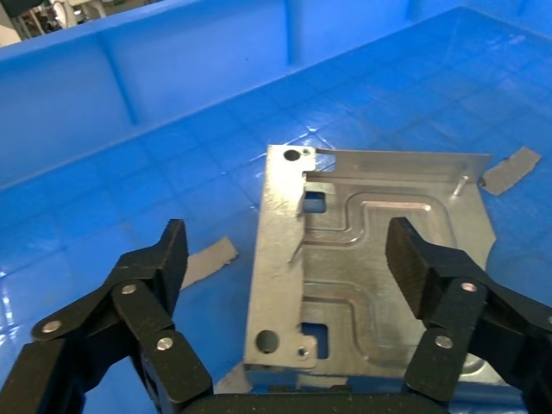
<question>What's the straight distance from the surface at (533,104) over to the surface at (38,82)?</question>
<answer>31.7 centimetres</answer>
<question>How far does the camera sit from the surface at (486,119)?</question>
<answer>26.0 centimetres</answer>
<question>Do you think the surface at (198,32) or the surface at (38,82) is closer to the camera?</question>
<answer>the surface at (38,82)</answer>
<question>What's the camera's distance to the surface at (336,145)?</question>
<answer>24.7 centimetres</answer>
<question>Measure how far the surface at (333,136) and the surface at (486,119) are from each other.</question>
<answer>10.5 centimetres</answer>
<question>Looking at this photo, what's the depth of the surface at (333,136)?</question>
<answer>25.2 centimetres</answer>
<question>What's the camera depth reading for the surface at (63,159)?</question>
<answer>23.5 centimetres</answer>
